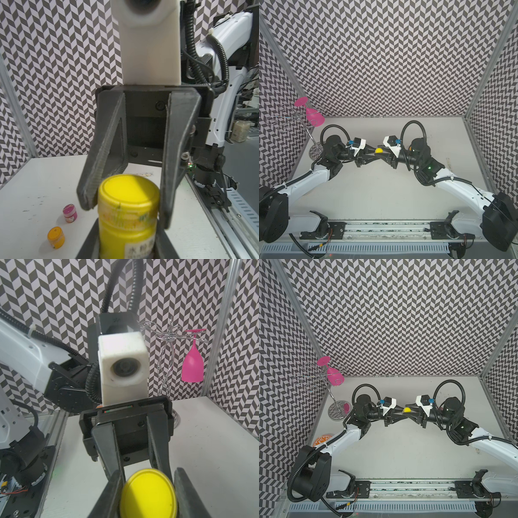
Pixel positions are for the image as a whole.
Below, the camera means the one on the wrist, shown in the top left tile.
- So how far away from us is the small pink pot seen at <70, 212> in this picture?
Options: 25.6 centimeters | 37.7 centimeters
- 37.7 centimeters
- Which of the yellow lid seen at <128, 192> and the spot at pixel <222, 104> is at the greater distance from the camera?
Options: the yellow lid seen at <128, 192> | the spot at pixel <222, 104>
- the spot at pixel <222, 104>
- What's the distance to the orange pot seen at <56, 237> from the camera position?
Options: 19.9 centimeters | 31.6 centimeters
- 31.6 centimeters
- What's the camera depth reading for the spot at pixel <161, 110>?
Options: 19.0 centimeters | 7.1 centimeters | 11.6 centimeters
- 11.6 centimeters
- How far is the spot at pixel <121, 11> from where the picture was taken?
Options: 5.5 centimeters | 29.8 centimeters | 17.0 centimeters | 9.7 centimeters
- 9.7 centimeters
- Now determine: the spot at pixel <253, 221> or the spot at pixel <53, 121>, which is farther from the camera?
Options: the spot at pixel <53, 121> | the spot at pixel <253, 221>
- the spot at pixel <53, 121>
